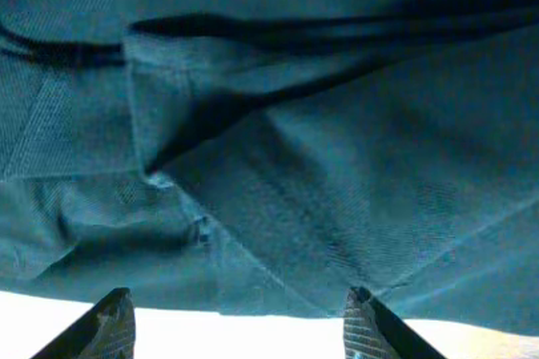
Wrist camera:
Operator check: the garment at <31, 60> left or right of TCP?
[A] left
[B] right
A
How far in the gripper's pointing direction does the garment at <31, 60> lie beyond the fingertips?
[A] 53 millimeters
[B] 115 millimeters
A
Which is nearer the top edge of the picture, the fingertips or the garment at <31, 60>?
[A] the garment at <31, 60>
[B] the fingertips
A
